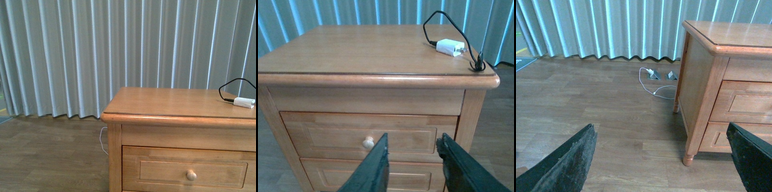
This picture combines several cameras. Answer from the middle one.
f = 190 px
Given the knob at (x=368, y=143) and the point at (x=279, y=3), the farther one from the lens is the point at (x=279, y=3).
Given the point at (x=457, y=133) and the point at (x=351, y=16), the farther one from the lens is the point at (x=351, y=16).
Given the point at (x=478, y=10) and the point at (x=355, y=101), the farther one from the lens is the point at (x=478, y=10).
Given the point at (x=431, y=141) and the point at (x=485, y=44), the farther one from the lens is the point at (x=485, y=44).
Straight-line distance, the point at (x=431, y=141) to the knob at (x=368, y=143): 14 cm.
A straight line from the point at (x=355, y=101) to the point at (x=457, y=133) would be 22 cm long.
